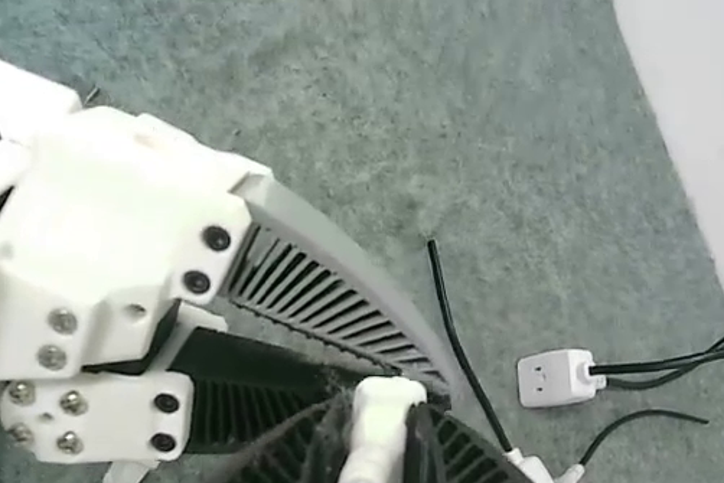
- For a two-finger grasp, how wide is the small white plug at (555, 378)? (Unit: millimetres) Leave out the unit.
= 30
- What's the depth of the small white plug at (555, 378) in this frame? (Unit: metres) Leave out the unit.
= 0.376
